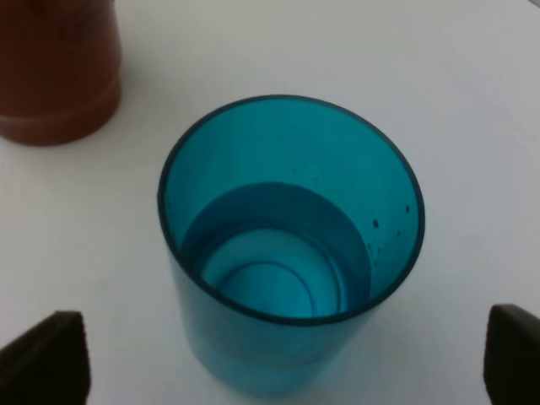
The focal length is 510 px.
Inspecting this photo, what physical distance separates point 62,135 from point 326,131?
0.14 meters

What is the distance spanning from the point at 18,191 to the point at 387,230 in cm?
16.3

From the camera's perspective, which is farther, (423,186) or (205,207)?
(423,186)

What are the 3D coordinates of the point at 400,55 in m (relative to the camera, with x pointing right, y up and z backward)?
(0.076, 0.087, -0.305)

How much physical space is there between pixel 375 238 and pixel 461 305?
0.10 metres

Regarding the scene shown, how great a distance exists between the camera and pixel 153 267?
0.22m

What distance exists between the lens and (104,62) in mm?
224

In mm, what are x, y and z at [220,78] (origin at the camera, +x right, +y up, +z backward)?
(-27, 67, -276)

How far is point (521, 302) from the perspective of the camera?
9.43 inches

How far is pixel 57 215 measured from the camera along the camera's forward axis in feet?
0.74

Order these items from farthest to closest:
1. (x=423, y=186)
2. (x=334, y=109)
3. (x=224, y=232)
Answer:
(x=423, y=186) → (x=224, y=232) → (x=334, y=109)

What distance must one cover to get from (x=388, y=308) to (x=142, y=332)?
4.15 inches

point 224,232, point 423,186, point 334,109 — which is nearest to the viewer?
point 334,109

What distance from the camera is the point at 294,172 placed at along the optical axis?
0.574ft

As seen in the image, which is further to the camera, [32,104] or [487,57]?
[487,57]

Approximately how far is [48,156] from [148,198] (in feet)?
0.16

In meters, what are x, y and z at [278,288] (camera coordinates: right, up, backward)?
(0.002, -0.034, -0.206)

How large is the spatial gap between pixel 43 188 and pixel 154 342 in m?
0.09

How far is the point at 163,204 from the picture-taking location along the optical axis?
127mm

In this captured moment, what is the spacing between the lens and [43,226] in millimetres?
221

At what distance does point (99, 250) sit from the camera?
220 millimetres

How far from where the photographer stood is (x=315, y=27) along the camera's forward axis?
30.5 cm

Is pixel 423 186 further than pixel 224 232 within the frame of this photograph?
Yes
